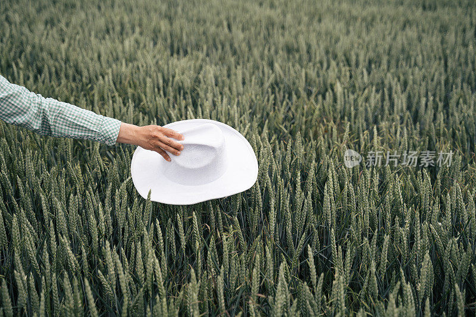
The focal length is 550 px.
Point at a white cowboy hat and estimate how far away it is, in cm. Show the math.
Position in the image: (197, 165)
Endpoints: (132, 179), (254, 152)
Size in the image = sqrt((254 - 132)^2 + (179 - 152)^2) = 125 px
Actual size ≈ 36.1 cm
Distance = focal length * actual size / size in the image = 550 * 36.1 / 125 = 158.8 cm
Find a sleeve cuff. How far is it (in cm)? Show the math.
Position in the image: (109, 130)
Endpoints: (107, 144), (111, 118)
Size in the image = sqrt((111 - 107)^2 + (144 - 118)^2) = 26 px
Actual size ≈ 7.5 cm
Distance = focal length * actual size / size in the image = 550 * 7.5 / 26 = 158.7 cm
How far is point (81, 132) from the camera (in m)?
1.543
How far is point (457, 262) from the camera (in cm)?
136.9
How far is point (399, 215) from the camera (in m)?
1.582
